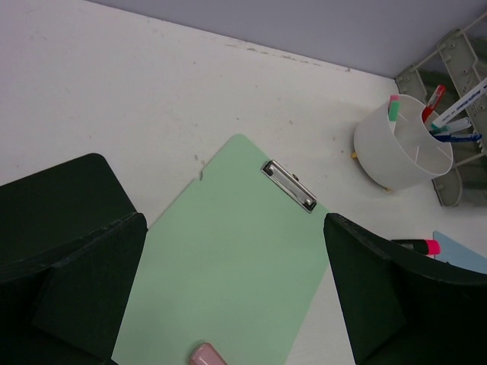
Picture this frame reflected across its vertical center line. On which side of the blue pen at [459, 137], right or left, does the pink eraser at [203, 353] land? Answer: right
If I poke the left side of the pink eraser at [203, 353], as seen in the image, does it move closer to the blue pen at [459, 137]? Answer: yes
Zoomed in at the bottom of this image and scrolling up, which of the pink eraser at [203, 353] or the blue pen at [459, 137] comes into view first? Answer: the pink eraser
